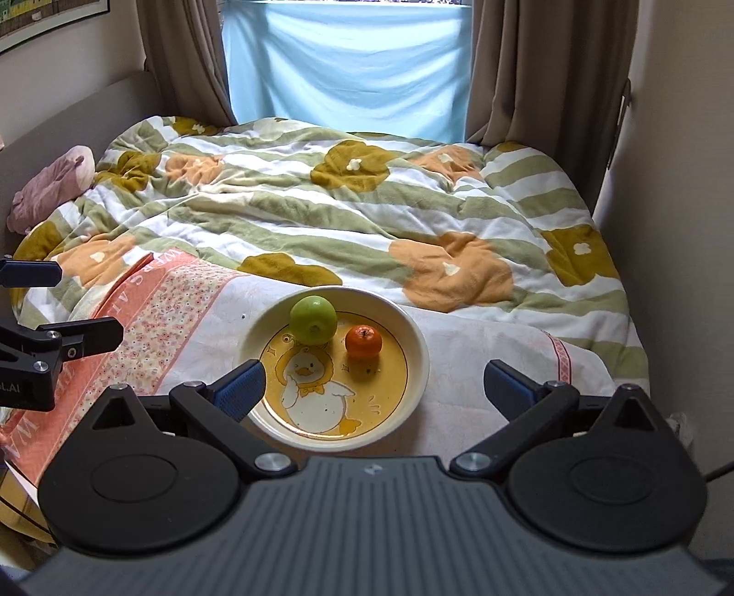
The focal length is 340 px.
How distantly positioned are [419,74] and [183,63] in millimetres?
1112

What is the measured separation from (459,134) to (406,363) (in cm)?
132.0

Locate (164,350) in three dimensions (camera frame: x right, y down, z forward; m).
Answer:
(-0.263, 0.087, 0.374)

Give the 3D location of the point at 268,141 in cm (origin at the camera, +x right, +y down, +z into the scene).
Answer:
(-39.9, -54.3, 120.8)

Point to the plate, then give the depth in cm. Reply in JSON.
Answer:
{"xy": [415, 330], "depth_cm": 36.4}

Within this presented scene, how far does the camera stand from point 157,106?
1303mm

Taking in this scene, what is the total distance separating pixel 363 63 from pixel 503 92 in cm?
65.7

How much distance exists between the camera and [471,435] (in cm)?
31.2

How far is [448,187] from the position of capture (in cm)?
95.5

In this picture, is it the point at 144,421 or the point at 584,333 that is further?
the point at 584,333

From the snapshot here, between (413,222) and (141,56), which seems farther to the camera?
(141,56)

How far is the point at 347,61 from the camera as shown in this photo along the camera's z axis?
129.2cm

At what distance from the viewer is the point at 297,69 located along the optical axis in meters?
1.35

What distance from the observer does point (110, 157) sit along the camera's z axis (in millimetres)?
1016

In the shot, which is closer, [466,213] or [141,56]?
[466,213]

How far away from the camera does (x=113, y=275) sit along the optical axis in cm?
72.8

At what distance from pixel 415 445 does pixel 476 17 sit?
4.231 ft

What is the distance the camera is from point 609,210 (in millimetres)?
1085
